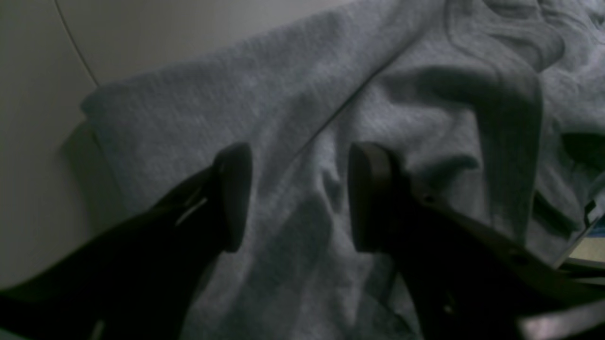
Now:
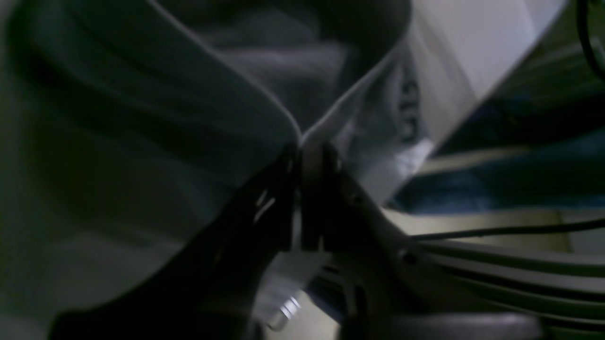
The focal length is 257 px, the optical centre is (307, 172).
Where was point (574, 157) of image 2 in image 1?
out of view
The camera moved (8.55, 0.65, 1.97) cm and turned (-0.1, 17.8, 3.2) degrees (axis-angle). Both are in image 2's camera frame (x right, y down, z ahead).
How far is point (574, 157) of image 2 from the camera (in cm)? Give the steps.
Same point in image 1: out of view, so can't triangulate
Estimated depth ≈ 65.9 cm
